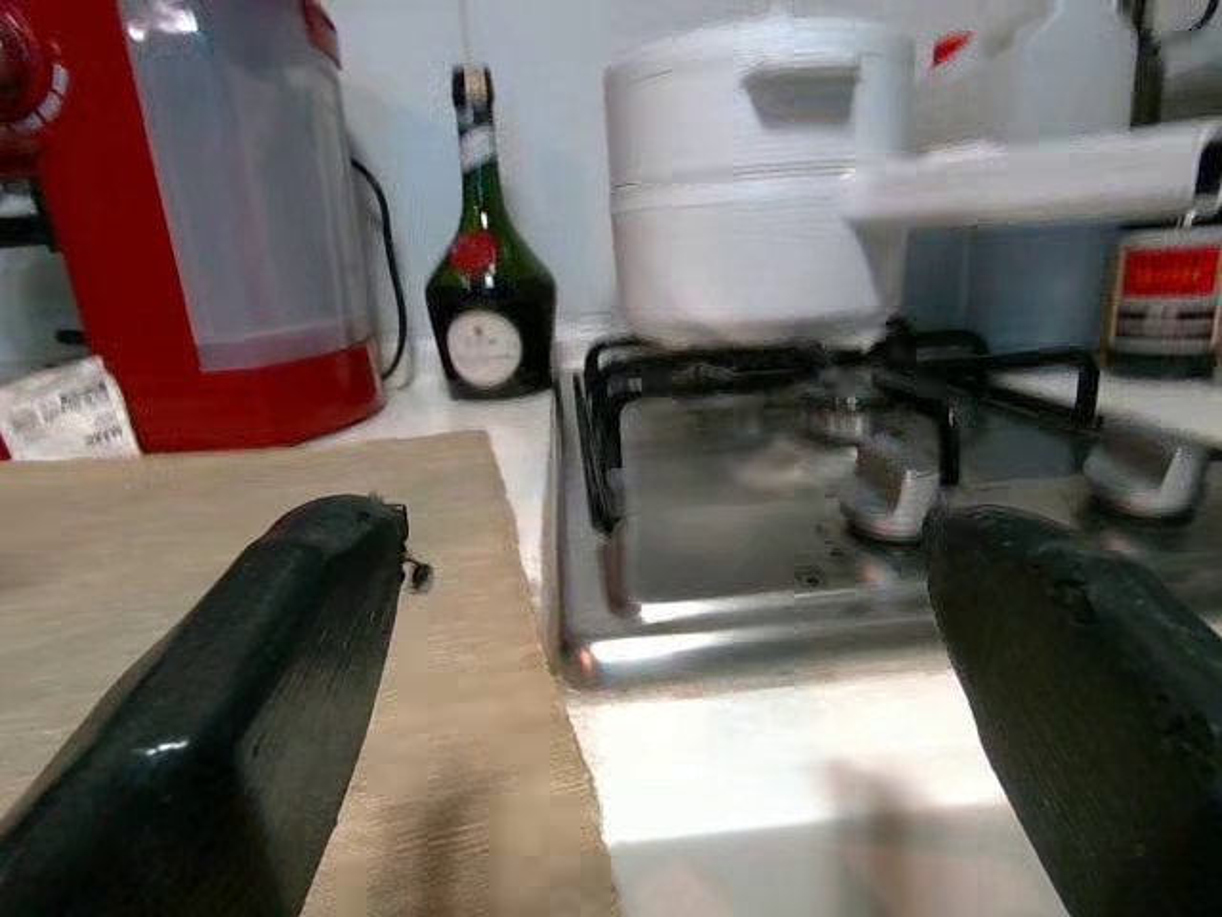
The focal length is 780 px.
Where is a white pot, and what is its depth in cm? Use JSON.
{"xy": [736, 262], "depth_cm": 42.1}
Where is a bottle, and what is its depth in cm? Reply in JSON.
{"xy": [489, 295], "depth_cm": 53.6}
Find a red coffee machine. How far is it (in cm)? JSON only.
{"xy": [176, 134], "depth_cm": 41.5}
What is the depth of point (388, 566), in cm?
9.3
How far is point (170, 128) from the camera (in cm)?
41.3
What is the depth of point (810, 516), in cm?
24.4
